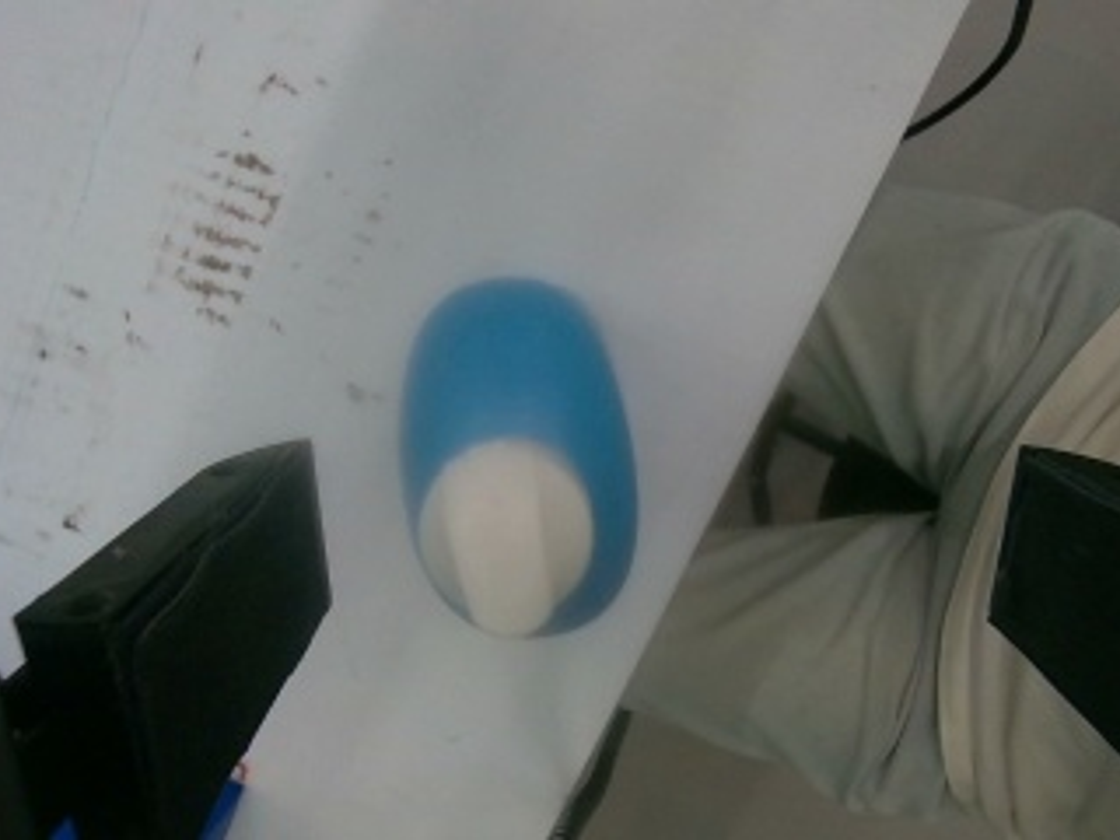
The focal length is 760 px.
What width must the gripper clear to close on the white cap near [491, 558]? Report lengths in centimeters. 3.3 centimeters
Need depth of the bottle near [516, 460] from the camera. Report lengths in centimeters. 14.3 centimeters
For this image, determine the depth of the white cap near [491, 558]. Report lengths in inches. 5.4 inches
